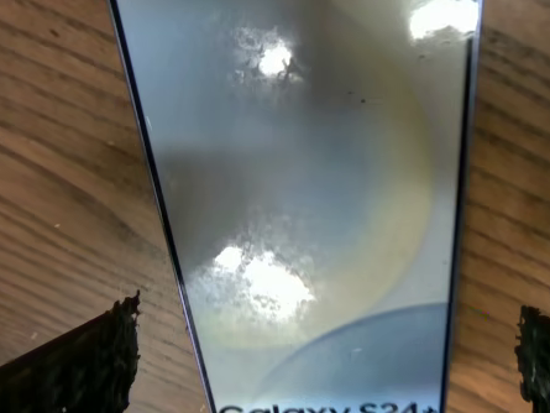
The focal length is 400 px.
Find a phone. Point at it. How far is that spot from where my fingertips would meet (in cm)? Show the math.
Where the fingertips would meet: at (328, 333), depth ≈ 9.5 cm
Phone: at (302, 66), depth ≈ 8.7 cm
Forward = object depth − fingertip depth = 8.7 − 9.5 = -0.8 cm
Right of the fingertips ≈ -0.6 cm
Down from the fingertips ≈ -6.1 cm
Distance = √(forward² + right² + down²) = √((-0.8)² + (-0.6)² + (-6.1)²) = 6.2 cm
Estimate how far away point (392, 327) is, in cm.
11.4
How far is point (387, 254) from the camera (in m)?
0.105
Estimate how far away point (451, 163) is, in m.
0.098
